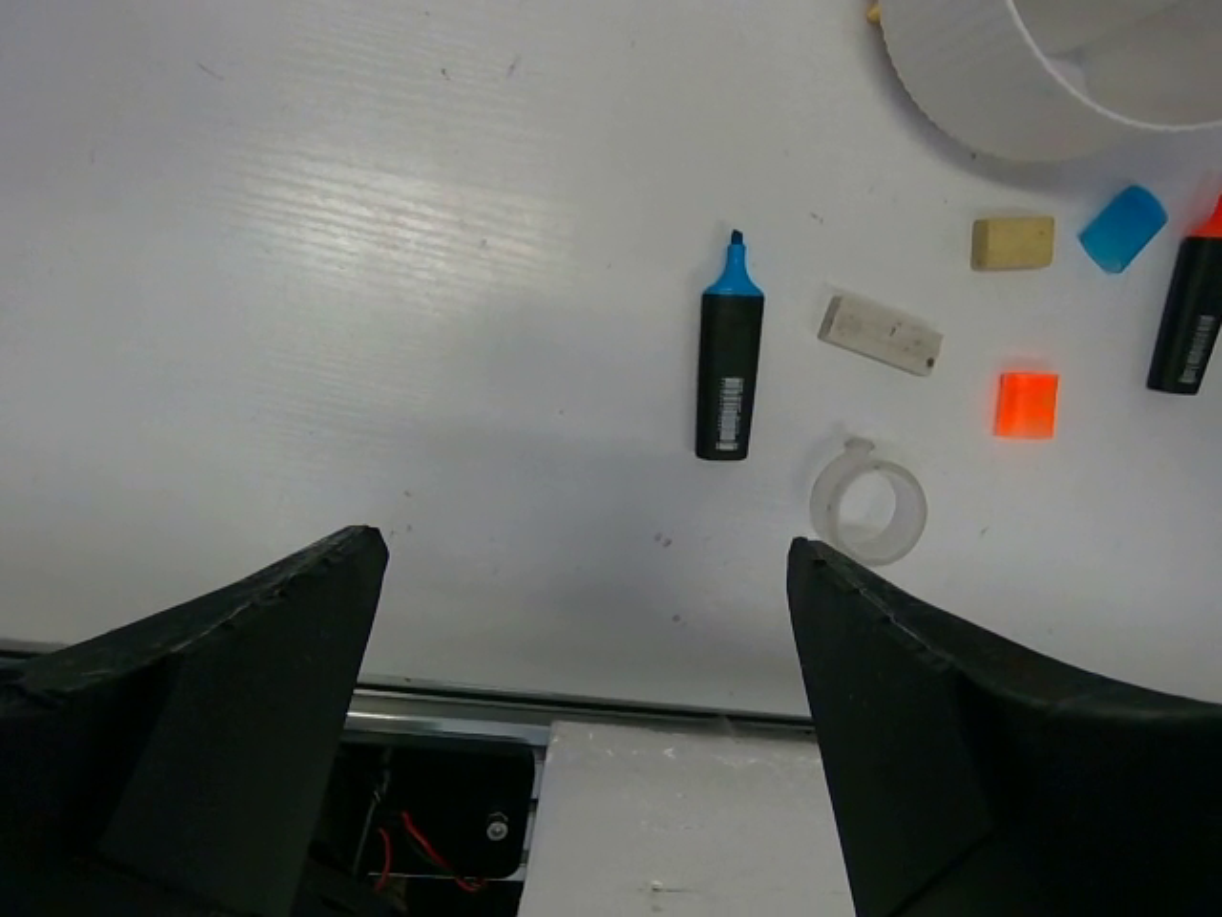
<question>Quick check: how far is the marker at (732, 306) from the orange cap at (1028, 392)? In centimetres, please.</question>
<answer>15.4 cm.</answer>
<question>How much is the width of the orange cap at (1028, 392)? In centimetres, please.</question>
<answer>2.6 cm.</answer>
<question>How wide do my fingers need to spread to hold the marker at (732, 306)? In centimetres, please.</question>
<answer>2.5 cm.</answer>
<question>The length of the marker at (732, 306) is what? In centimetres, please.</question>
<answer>9.9 cm.</answer>
